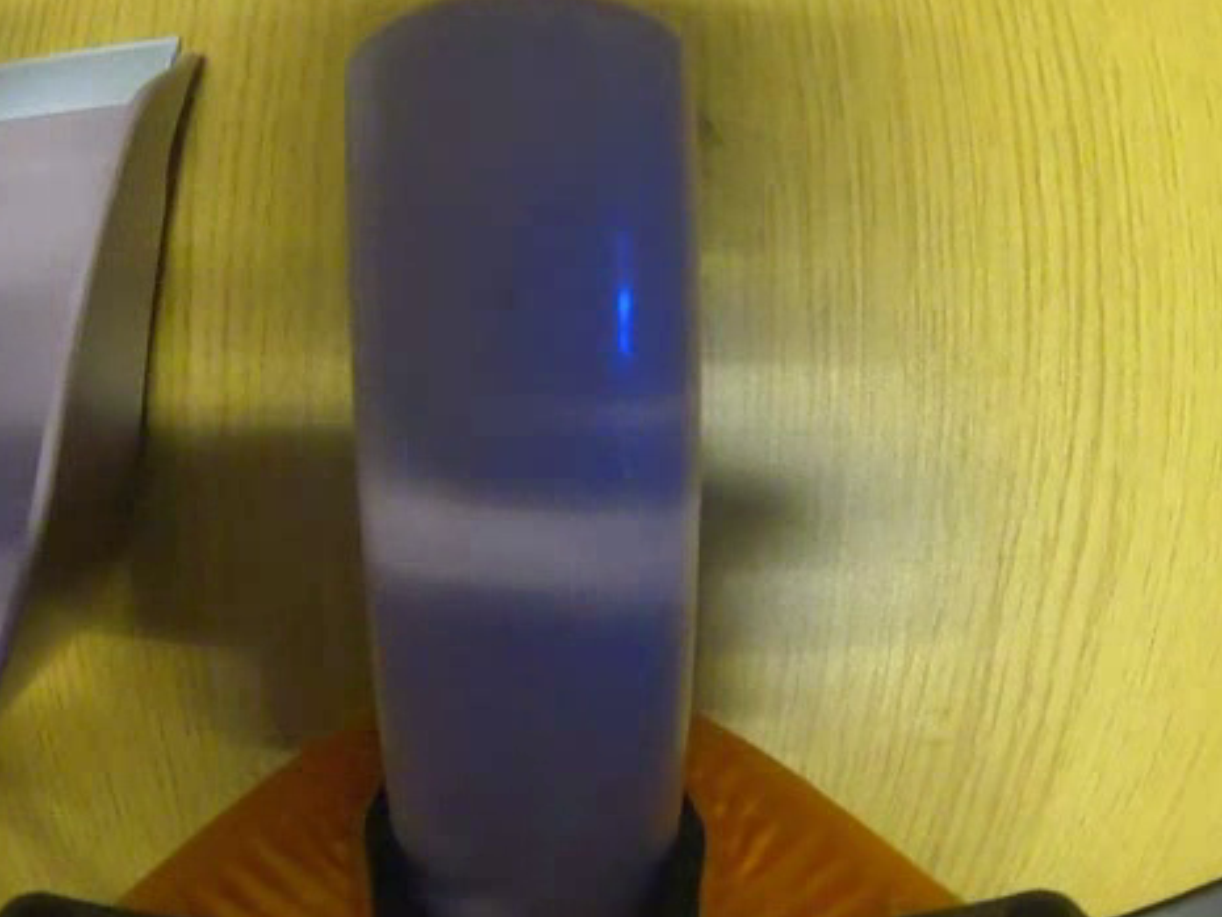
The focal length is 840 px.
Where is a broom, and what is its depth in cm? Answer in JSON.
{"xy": [519, 453], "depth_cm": 8.0}
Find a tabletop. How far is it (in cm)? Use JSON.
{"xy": [1091, 216], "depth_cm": 12.8}
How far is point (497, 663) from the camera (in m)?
0.082
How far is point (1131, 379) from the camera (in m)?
0.130
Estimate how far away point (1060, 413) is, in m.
0.131
